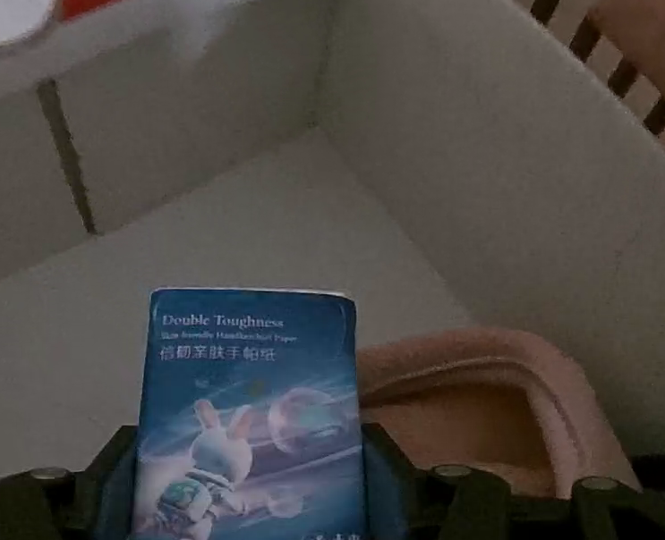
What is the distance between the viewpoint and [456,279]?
0.234 metres

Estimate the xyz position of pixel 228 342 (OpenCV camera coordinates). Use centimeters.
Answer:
(-2.1, 1.5, 13.7)

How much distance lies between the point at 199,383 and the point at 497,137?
0.109 meters

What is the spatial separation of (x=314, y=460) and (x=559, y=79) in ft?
0.354

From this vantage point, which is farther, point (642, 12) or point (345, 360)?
point (642, 12)

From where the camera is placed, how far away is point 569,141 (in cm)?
16.4

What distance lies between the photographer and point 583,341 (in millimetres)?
196

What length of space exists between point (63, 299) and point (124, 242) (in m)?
0.030

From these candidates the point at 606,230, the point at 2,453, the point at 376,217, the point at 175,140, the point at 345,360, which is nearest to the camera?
the point at 345,360

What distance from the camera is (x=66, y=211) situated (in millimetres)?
211

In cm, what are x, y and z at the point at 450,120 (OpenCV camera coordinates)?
(3.6, -4.5, 19.7)

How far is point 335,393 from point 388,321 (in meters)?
0.100

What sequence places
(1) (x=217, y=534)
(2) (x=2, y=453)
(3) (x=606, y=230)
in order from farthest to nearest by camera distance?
(2) (x=2, y=453), (3) (x=606, y=230), (1) (x=217, y=534)

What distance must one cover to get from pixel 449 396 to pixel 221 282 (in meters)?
0.087

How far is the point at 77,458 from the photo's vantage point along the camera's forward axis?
19.6cm

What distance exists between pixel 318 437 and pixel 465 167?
4.21 inches

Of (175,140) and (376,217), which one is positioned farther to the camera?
(376,217)

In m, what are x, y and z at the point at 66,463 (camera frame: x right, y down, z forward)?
(-0.083, 0.061, 0.194)

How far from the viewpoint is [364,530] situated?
0.396ft

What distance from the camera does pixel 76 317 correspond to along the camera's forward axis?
21.7 centimetres

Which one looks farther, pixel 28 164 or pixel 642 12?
pixel 642 12

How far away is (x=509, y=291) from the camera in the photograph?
21.3 cm

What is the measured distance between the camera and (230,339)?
0.138 meters
